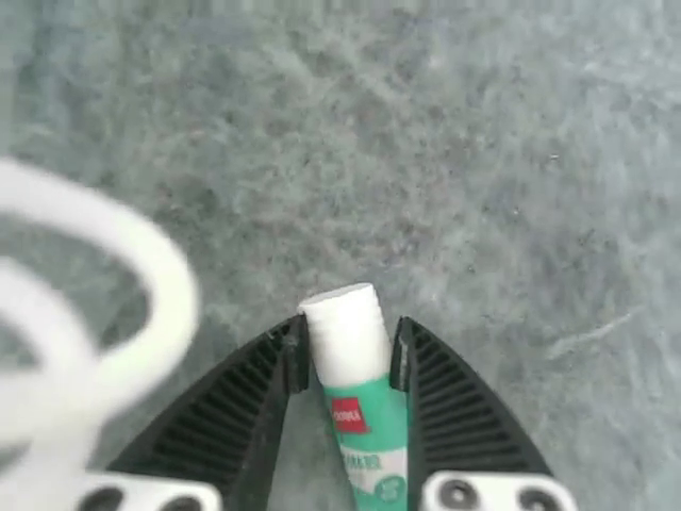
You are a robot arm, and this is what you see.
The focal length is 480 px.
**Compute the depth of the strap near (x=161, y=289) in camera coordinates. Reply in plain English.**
About 12.6 cm from the camera.

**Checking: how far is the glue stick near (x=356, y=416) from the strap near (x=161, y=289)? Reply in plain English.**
approx 6.0 cm

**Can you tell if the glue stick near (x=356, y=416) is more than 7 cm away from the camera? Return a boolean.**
true

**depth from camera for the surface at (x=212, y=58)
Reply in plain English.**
Close to 13.2 cm.

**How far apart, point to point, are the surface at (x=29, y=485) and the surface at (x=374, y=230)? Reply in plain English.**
They're about 11.0 cm apart.

